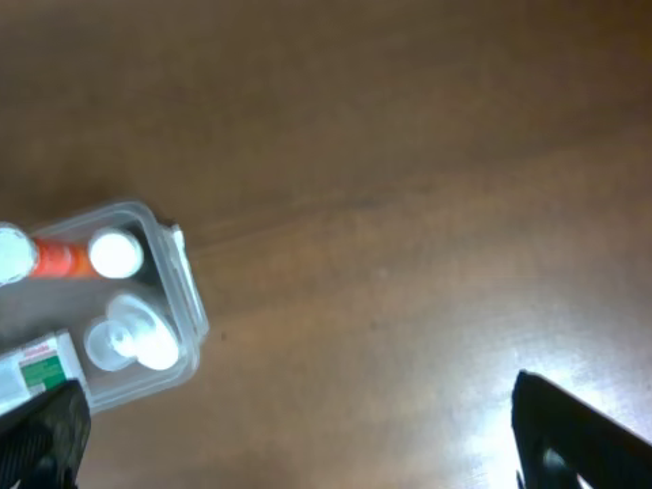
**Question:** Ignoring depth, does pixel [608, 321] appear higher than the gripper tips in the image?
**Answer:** Yes.

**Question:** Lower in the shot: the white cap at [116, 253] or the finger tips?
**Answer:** The finger tips.

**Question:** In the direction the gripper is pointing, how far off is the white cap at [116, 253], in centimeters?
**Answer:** 18.9 cm.

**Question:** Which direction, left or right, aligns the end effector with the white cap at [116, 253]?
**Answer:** Left.

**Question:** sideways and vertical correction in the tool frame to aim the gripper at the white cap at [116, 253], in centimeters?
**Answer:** 11.1 cm left; 5.6 cm down.

